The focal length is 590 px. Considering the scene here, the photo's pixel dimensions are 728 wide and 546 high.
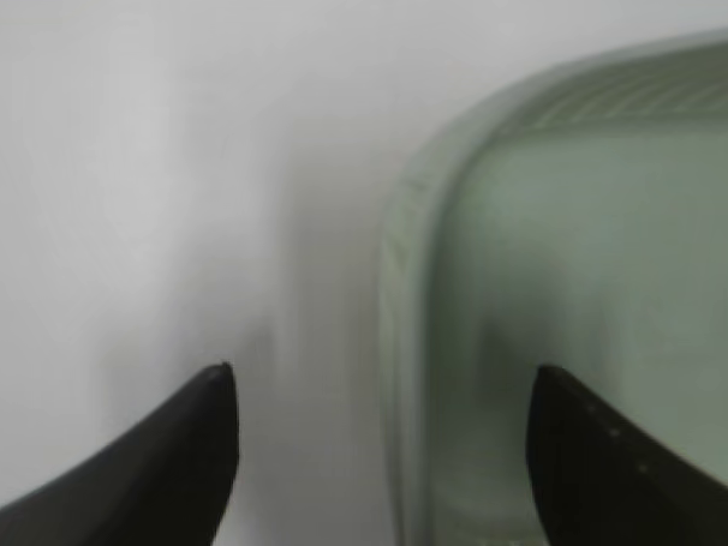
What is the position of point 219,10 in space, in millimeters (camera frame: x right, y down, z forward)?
(-27, -50, 112)

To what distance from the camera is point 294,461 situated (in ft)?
0.441

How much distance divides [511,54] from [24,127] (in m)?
0.096

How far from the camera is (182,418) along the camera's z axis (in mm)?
95

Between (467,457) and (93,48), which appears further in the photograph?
(467,457)

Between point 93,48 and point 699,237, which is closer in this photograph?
point 93,48

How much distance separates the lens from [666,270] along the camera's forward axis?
0.136 meters

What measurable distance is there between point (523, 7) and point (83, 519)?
0.113m

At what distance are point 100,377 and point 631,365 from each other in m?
0.117

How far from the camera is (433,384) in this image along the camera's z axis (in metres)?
0.140

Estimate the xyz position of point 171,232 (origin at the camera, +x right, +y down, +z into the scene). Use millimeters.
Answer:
(-39, -8, 119)

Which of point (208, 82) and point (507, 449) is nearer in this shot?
point (208, 82)

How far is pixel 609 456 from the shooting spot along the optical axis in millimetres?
85

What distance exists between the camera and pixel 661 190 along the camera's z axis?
13.4 centimetres

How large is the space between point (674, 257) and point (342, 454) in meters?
0.089

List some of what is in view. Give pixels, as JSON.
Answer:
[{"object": "basket", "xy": [412, 346]}]

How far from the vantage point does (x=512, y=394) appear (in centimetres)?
14.2

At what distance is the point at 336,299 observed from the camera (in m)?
0.126
